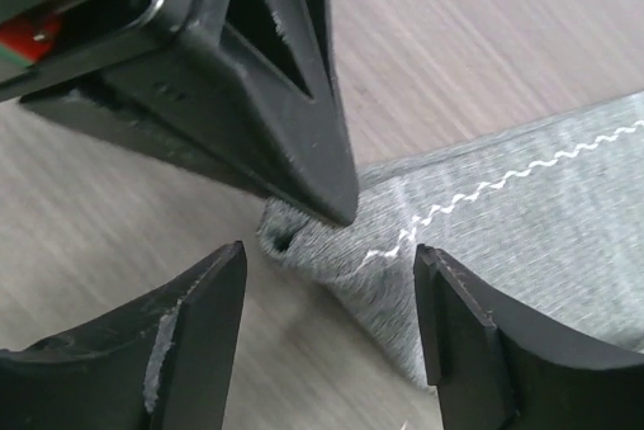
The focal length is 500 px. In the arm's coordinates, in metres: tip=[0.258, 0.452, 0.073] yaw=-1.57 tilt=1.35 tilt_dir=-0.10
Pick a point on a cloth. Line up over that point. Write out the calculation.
Cloth: pixel (598, 215)
Spot straight below the gripper: (331, 262)
Gap right in the picture ≈ 0.190 m
Gap up in the picture ≈ 0.071 m
Picture right, in the arm's axes = (cos(yaw), sin(yaw)) = (cos(-1.57), sin(-1.57)) = (0.001, -1.000)
Picture up, in the arm's axes = (-sin(yaw), cos(yaw)) = (1.000, 0.001)
Move = gap right × picture right + gap up × picture up = 0.190 × (0.001, -1.000) + 0.071 × (1.000, 0.001) = (0.071, -0.190) m
Goal = tip + move = (0.258, 0.452) + (0.071, -0.190) = (0.329, 0.262) m
Distance to move = √(0.071² + (-0.190)²) = 0.203 m
Already lined up (within 0.02 m)? 0.203 ≥ 0.02, so no
